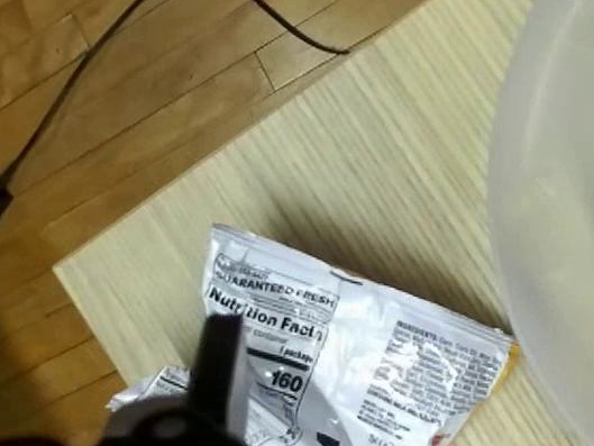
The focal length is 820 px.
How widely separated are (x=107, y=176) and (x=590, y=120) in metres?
0.948

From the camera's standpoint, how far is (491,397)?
314 mm

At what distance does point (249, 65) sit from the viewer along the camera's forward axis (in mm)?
1076

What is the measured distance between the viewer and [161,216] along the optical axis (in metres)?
0.339

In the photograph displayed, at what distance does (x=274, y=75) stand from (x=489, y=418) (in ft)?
2.641

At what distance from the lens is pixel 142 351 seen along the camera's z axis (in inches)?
13.82

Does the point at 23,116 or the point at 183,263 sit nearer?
the point at 183,263

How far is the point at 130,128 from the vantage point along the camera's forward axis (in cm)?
113.6

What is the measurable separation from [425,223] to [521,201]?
0.266 ft

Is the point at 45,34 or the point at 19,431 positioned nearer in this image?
the point at 45,34

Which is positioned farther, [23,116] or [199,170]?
[23,116]

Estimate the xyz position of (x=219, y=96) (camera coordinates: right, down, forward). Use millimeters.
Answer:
(-102, -168, 1093)

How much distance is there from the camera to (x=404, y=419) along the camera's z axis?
0.985 ft

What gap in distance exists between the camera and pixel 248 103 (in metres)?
1.083

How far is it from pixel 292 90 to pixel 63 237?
403 mm

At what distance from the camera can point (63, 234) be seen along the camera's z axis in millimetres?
1189

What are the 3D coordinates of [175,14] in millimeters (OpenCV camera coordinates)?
(-160, -275, 1096)
